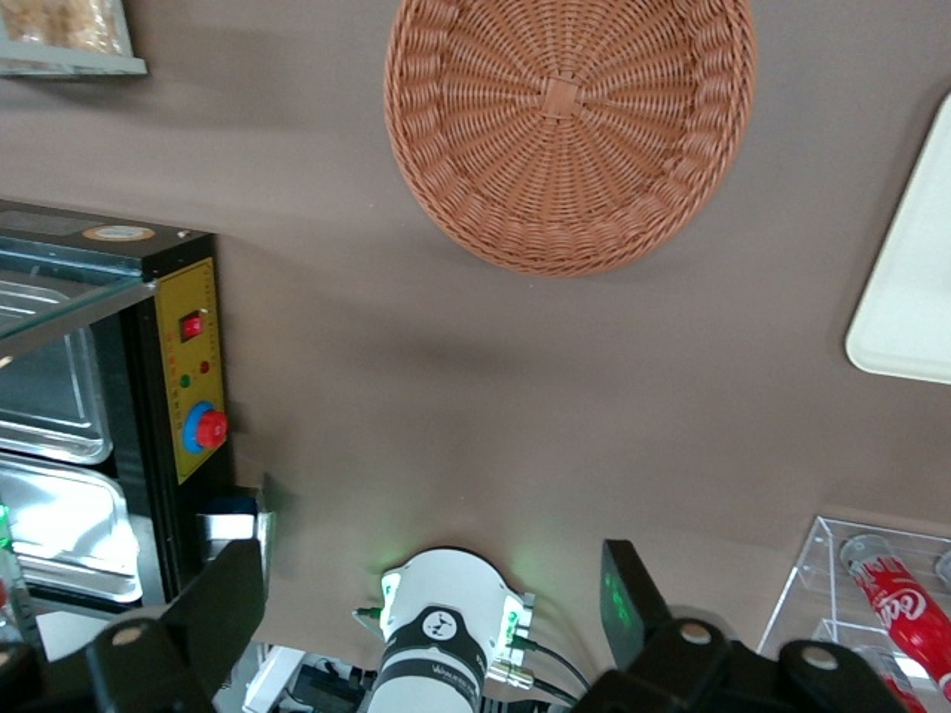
fingertips to the basket at 563,119 along approach axis:
38 centimetres.
gripper centering move for the basket at 563,119:
Right: 9 centimetres, up: 21 centimetres.
